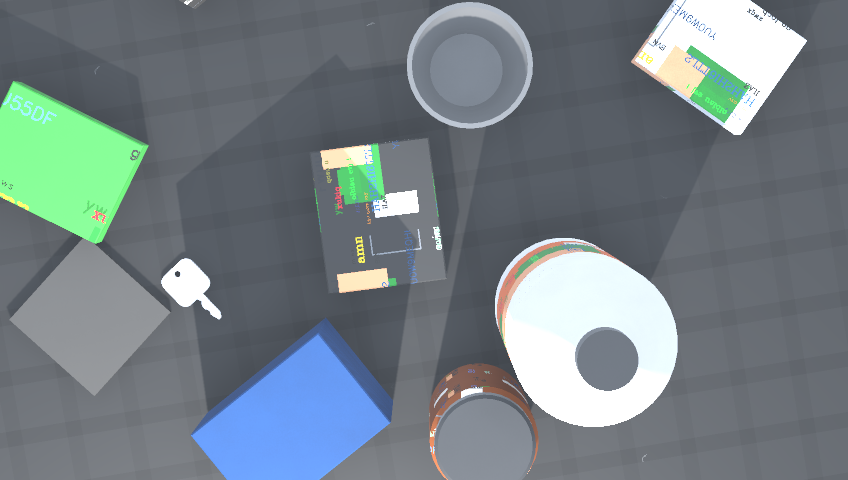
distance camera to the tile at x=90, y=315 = 1.30 meters
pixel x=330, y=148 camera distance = 1.31 meters
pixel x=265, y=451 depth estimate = 1.22 meters
